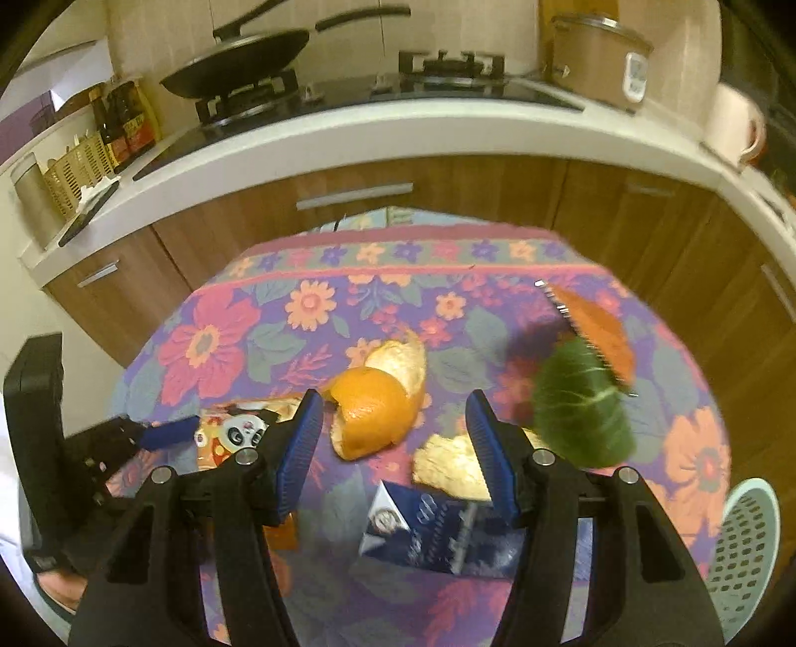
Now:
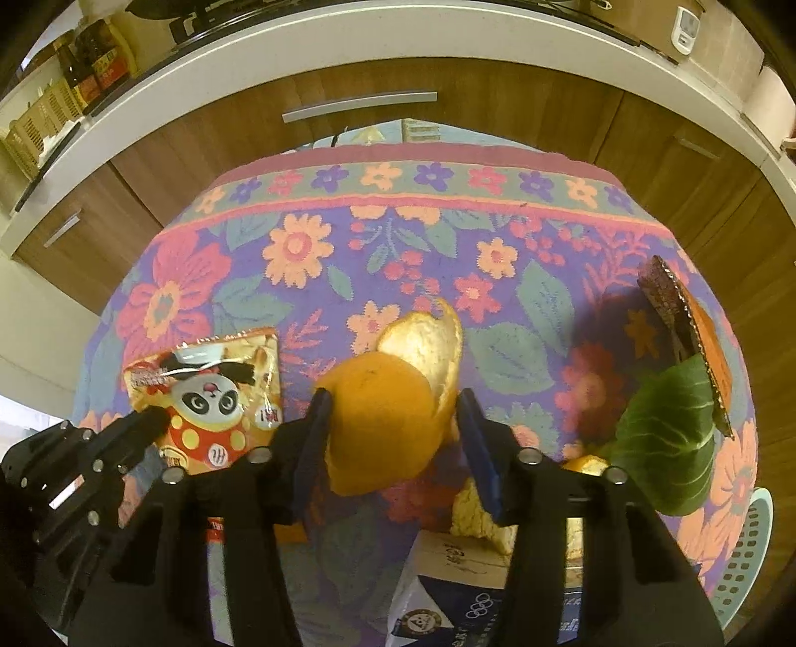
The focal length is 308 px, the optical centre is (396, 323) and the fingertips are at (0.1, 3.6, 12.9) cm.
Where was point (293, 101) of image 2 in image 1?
[303, 191]
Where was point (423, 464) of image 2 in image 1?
[396, 440]
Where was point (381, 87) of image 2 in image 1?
[370, 182]
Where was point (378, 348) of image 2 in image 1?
[365, 364]
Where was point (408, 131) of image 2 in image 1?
[390, 217]
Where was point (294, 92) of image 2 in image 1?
[304, 185]
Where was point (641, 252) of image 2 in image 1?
[571, 288]
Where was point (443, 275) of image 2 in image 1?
[411, 319]
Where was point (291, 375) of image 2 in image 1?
[305, 386]
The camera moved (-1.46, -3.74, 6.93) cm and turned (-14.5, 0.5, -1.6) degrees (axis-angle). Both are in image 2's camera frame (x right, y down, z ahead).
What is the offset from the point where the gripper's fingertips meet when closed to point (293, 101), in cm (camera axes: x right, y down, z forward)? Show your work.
Same point in image 1: (303, 191)
Lens distortion: too large to triangulate
Estimated depth: about 21.3 cm
Right of the camera: about -9.3 cm
Down from the camera: about -20.1 cm
From the fingertips = (right, down, depth) - fingertips = (-9.3, -20.1, 21.3) - (0.1, 3.6, 12.9) = (-9.4, -23.7, 8.4) cm
Between the fingers? no
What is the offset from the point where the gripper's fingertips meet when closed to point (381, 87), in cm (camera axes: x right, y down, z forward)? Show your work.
Same point in image 1: (370, 182)
Lens distortion: too large to triangulate
Estimated depth: about 21.6 cm
Right of the camera: about -1.4 cm
Down from the camera: about -21.2 cm
From the fingertips = (right, down, depth) - fingertips = (-1.4, -21.2, 21.6) - (0.1, 3.6, 12.9) = (-1.5, -24.8, 8.7) cm
Between the fingers? no
